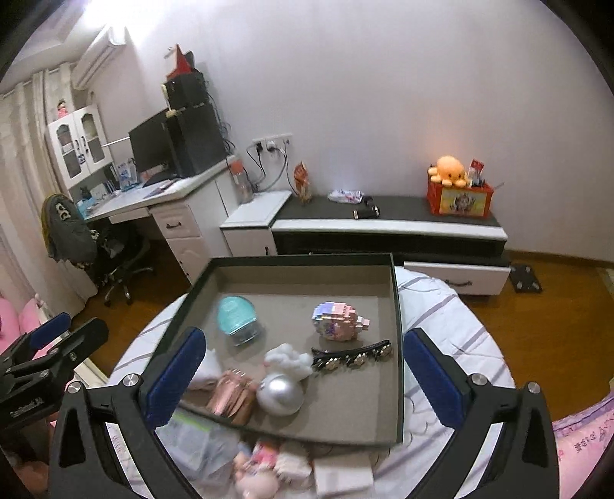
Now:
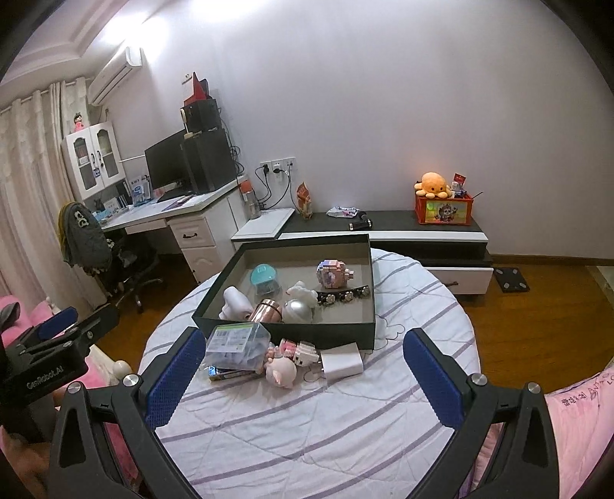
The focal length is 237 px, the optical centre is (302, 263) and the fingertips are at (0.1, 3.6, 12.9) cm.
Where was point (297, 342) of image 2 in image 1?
[279, 446]
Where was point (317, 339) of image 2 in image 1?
[309, 443]
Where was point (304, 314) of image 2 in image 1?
[290, 400]
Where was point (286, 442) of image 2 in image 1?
out of view
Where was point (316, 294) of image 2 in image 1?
[311, 357]
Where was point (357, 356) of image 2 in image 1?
[368, 471]
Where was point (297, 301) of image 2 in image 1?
[280, 377]
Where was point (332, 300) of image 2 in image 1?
[335, 365]
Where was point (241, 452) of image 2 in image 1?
out of view
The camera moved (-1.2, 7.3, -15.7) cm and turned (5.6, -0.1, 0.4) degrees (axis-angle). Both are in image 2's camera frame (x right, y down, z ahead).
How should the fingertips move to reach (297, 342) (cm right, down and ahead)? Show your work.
Match in image 1: (279, 446)
Lens distortion: too large to triangulate
Depth by eye ~ 31.7 cm
Right of the camera ~ -0.7 cm
Down from the camera ~ 11.0 cm
From the fingertips = (right, down, depth) - fingertips = (-0.7, 11.0, 31.7) - (0.1, 3.6, 12.9) = (-0.8, 7.4, 18.8) cm
Between the fingers? no
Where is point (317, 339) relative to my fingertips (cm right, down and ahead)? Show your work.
Match in image 1: (309, 443)
Lens distortion: too large to triangulate
Depth by eye ~ 30.6 cm
Right of the camera ~ 2.0 cm
Down from the camera ~ 10.3 cm
From the fingertips = (right, down, depth) - fingertips = (2.0, 10.3, 30.6) - (0.1, 3.6, 12.9) = (1.9, 6.7, 17.7) cm
Between the fingers? no
